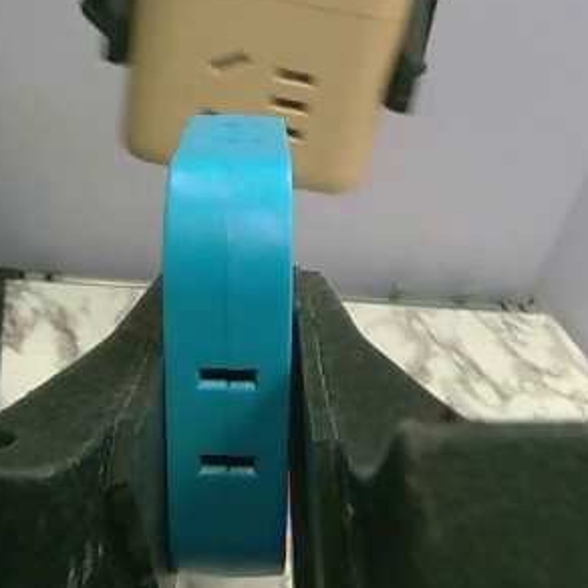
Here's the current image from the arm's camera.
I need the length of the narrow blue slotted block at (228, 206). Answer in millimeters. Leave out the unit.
66
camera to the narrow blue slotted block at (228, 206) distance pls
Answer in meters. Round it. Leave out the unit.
0.10
